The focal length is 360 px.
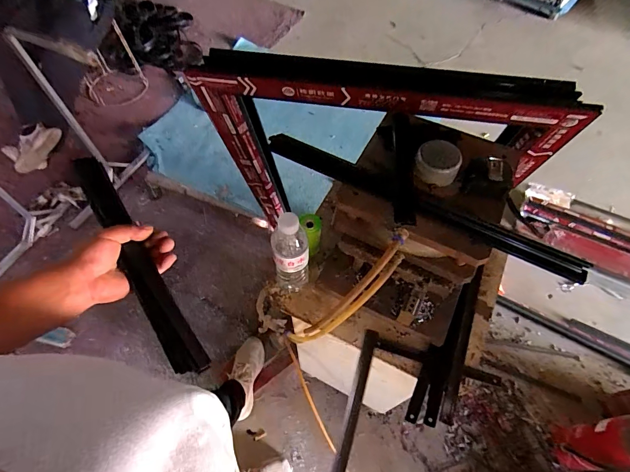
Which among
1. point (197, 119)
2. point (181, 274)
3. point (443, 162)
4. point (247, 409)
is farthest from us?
point (197, 119)

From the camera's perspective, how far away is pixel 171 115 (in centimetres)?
229.0

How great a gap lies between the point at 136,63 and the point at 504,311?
8.576ft

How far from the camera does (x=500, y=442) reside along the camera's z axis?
1.32m

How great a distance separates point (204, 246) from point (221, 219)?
16.2cm

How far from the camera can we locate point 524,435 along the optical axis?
4.373ft

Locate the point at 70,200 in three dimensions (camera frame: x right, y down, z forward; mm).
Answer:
(-1263, -185, 1866)

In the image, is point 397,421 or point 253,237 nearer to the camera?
point 397,421

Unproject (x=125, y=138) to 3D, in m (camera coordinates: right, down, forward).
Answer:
(-1.130, -0.579, 2.153)

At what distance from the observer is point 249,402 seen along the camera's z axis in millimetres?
1341

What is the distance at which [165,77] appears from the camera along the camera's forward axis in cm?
241.8

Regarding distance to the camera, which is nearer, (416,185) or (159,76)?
(416,185)

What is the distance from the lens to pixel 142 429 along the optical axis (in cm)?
28.9

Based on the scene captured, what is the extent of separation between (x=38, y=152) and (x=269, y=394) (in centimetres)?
173.1

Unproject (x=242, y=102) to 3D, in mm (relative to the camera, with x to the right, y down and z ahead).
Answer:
(-134, -248, 673)

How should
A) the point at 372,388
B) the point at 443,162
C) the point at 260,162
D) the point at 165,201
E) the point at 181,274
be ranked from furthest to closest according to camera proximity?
the point at 165,201 > the point at 181,274 > the point at 372,388 > the point at 260,162 > the point at 443,162

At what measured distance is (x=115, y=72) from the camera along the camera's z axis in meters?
2.39

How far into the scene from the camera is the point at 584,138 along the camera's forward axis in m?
2.29

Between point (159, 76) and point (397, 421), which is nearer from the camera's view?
point (397, 421)

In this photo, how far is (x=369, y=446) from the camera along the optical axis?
1312 millimetres

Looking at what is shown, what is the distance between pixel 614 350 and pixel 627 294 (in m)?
0.27

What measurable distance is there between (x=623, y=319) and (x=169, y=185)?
2.26 metres

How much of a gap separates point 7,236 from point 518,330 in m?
2.43
